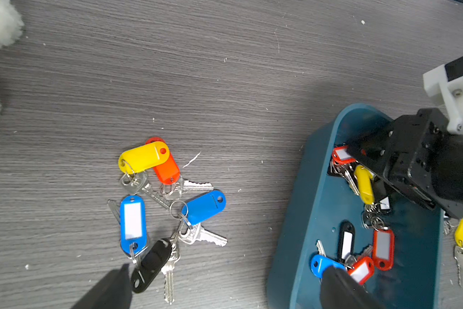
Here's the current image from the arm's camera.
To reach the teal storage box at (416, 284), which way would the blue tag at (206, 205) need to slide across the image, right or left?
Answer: right
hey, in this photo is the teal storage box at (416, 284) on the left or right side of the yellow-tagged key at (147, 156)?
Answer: right
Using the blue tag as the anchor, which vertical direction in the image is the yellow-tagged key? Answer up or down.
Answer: up
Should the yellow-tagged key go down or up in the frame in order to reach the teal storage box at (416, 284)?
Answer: down
